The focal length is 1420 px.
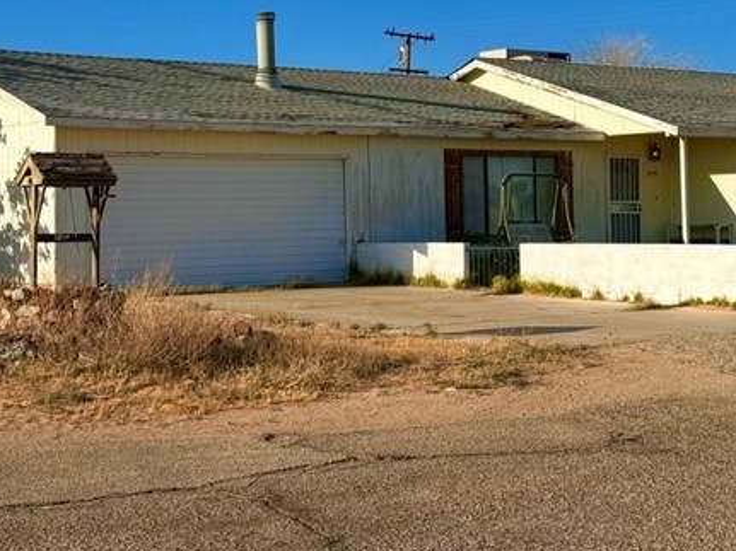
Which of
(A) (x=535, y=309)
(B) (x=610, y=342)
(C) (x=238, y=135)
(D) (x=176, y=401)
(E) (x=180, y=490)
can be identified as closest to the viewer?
(E) (x=180, y=490)

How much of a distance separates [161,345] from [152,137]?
10.1 meters

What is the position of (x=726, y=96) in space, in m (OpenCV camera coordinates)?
(7.47, -3.74, 29.55)

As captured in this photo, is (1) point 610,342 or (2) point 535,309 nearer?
(1) point 610,342

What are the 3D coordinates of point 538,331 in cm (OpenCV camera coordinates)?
(178, 58, 1495)

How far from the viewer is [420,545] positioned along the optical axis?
20.3 ft

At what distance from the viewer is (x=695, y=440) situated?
8674 millimetres

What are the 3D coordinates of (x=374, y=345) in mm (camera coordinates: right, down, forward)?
(60, 635, 13156)

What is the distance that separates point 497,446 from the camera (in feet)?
28.0

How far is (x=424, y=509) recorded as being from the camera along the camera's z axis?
6859 mm

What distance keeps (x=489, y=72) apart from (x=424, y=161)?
562cm

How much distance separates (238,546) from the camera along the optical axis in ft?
20.2

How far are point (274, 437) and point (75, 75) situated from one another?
15485 mm

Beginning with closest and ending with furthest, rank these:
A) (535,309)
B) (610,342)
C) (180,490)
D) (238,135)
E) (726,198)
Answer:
(180,490)
(610,342)
(535,309)
(238,135)
(726,198)

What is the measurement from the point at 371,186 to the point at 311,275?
1.90 metres

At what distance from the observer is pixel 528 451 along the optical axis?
8349 mm

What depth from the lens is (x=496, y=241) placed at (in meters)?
24.7

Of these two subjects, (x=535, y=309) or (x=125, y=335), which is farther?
(x=535, y=309)

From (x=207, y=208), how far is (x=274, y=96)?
11.7 ft

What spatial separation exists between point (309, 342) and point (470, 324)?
3.41 meters

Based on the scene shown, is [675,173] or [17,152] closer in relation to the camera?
[17,152]

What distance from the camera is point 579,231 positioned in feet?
85.9

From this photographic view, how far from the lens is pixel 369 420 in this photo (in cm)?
950
